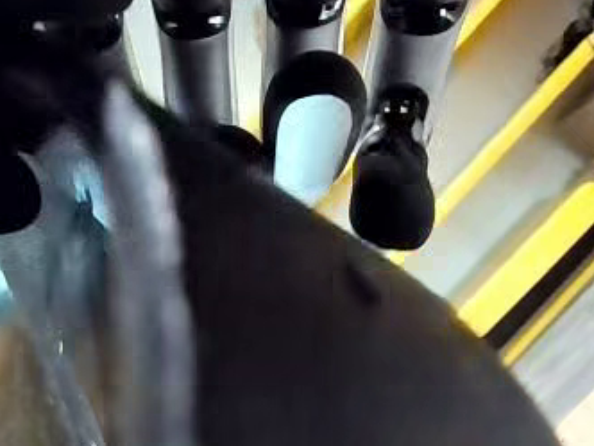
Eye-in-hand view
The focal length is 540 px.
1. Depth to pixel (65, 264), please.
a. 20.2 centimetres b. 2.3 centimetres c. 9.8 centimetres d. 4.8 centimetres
c.
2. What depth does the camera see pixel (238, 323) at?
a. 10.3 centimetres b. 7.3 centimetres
b.
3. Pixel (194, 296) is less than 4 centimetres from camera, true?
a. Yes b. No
b.
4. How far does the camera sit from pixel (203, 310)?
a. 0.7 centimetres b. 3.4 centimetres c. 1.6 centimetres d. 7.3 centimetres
d.
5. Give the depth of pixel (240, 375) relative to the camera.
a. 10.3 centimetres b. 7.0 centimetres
b.
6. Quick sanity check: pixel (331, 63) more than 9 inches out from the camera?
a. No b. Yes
a.
